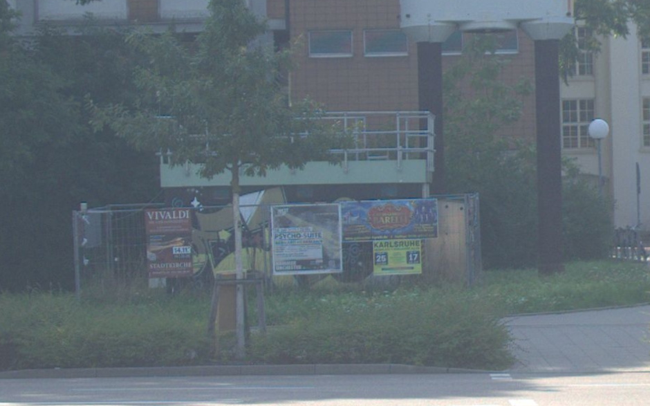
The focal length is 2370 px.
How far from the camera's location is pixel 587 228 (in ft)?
178

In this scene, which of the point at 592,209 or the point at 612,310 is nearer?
the point at 612,310

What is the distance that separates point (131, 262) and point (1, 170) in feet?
11.2

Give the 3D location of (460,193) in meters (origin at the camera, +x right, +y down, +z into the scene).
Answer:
(2.76, -0.19, 48.36)

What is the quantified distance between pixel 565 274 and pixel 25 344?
1513 cm

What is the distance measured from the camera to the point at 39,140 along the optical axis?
44.0 metres

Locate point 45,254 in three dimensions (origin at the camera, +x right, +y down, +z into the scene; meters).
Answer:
(-5.91, 1.08, 50.59)

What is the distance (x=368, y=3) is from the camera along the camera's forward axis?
69.7 meters

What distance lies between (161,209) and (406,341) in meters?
19.7

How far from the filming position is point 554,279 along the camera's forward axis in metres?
43.2

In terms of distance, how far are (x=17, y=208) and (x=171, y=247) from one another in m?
3.60

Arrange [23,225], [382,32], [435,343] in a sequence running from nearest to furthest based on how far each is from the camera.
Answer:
[435,343]
[23,225]
[382,32]

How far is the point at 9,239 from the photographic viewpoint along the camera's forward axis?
50.1 metres

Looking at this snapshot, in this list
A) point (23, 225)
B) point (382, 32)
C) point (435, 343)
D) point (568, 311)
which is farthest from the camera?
point (382, 32)

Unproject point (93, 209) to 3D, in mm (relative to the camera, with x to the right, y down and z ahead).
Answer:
(-4824, 132, 49835)

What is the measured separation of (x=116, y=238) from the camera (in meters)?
43.9

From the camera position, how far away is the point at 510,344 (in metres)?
30.9

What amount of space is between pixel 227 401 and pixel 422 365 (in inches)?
232

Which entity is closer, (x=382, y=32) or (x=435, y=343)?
(x=435, y=343)

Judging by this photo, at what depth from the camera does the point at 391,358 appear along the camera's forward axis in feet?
102

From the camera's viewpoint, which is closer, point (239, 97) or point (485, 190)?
point (239, 97)

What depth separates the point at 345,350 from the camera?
31095mm

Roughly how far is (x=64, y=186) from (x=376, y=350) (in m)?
19.5
